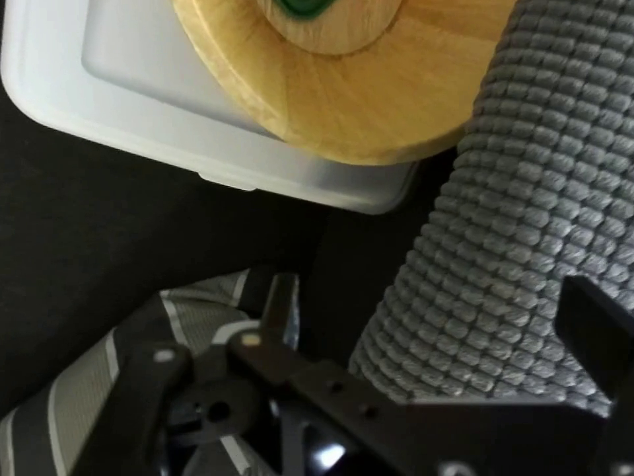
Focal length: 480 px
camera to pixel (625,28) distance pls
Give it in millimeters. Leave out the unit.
229

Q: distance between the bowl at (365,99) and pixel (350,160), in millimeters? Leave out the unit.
87

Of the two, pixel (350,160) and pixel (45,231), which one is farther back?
pixel (45,231)

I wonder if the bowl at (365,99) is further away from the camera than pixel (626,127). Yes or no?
Yes.

